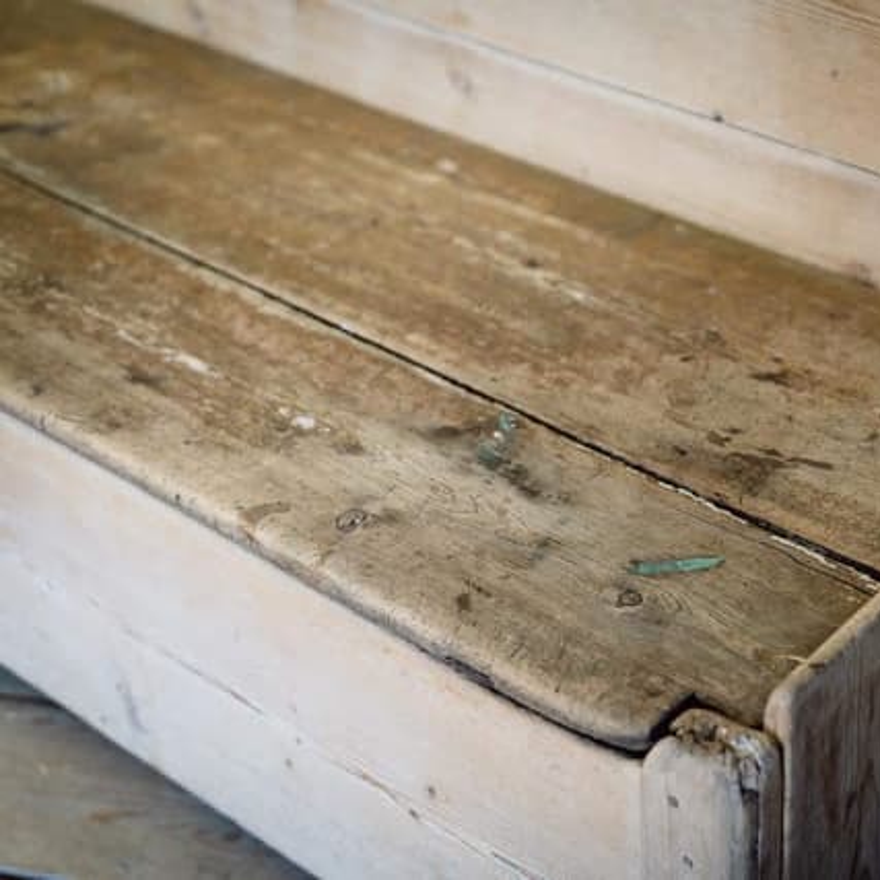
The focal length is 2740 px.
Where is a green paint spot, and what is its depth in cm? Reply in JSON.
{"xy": [672, 565], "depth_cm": 158.2}
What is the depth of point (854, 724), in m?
1.486
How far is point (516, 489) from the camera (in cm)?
164.9
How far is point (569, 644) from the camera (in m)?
1.524
